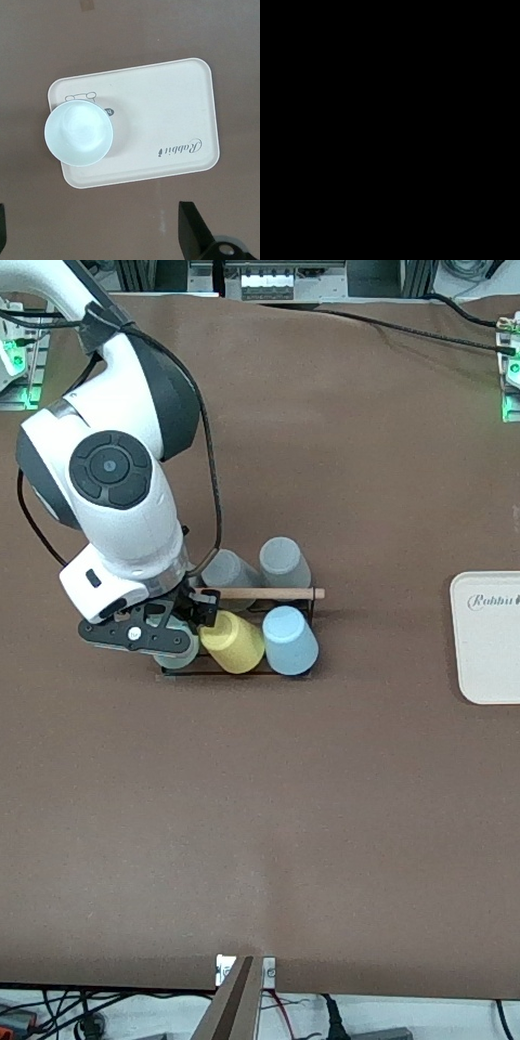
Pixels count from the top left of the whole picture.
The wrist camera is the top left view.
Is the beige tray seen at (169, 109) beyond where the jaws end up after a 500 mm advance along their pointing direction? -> No.
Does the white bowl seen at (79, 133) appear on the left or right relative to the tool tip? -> Relative to the gripper, the white bowl seen at (79, 133) is on the left.
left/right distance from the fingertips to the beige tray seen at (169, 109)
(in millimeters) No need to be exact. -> Laterally, the beige tray seen at (169, 109) lies away from the gripper tips by 120 mm right.
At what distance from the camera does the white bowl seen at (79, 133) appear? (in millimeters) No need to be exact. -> The distance between the camera and the white bowl seen at (79, 133) comes out to 545 mm.
